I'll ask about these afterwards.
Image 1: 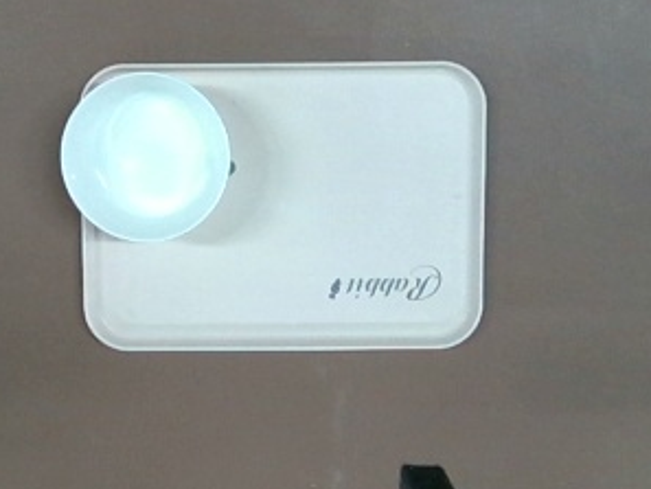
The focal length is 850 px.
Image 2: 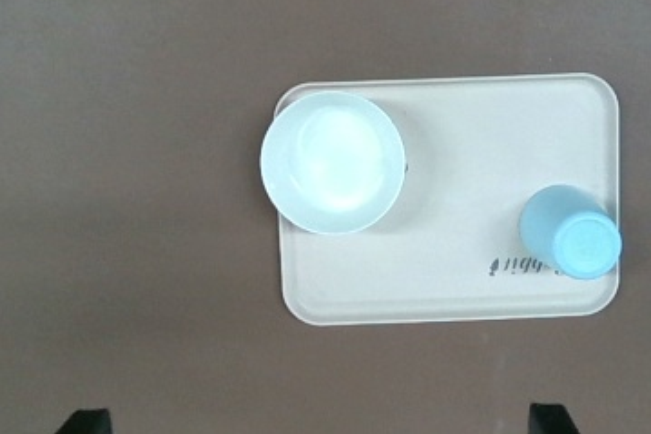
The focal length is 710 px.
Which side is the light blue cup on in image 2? right
